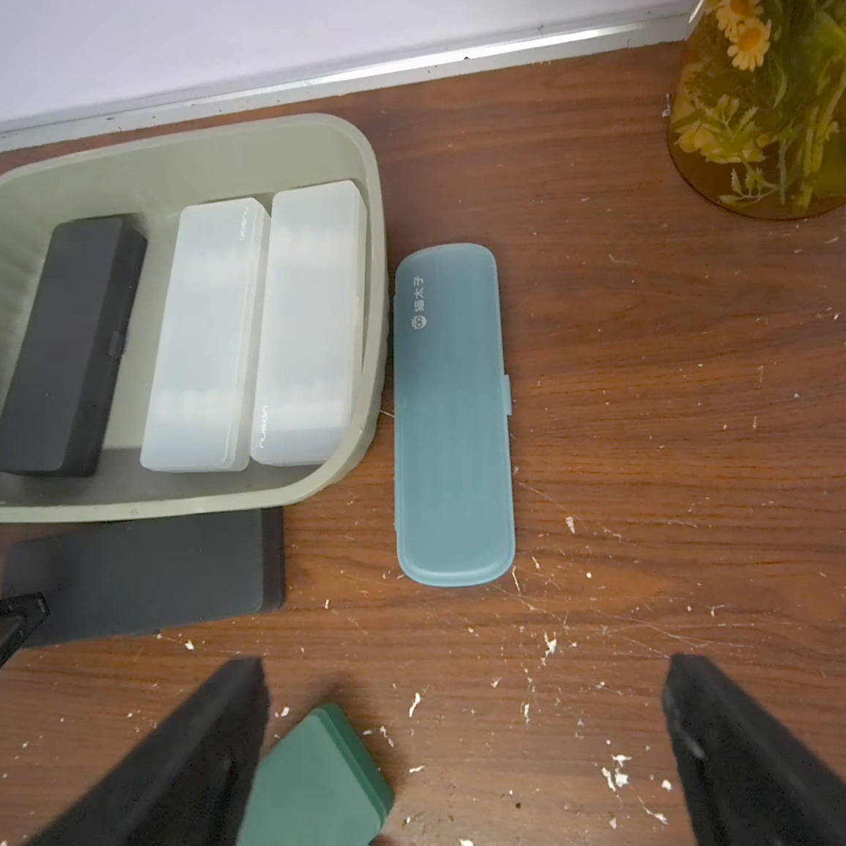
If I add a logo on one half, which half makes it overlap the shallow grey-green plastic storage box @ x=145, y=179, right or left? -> left
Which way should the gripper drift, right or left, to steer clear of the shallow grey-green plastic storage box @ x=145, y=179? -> right
